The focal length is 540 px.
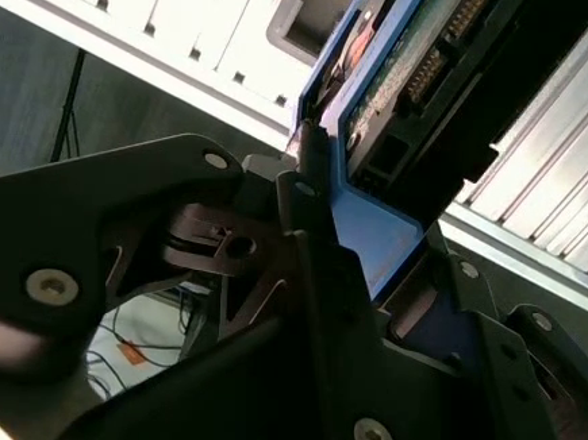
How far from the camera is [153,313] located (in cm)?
145.7

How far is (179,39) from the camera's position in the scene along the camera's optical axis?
17.28 inches

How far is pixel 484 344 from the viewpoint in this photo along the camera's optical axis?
96 mm

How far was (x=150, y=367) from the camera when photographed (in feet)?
5.106

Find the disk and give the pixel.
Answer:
[360,43]

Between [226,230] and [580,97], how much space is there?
0.429 meters

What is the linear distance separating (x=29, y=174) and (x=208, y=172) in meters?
0.033

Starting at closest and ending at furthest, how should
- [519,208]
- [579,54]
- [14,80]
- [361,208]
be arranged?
1. [361,208]
2. [579,54]
3. [519,208]
4. [14,80]

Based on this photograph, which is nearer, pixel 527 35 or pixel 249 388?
pixel 249 388

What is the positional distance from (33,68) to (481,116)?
137.3 cm

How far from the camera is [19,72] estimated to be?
4.233 ft

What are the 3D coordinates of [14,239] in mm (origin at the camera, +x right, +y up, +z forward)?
(-39, -3, 76)

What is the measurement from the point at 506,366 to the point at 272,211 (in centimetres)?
5.7

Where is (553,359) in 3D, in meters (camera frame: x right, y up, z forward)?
(0.056, -0.030, 0.112)

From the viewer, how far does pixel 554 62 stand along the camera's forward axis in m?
0.115

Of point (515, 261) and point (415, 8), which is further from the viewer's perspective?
point (515, 261)

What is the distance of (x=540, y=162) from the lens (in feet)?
1.544

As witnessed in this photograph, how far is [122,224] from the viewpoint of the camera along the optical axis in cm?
9.2
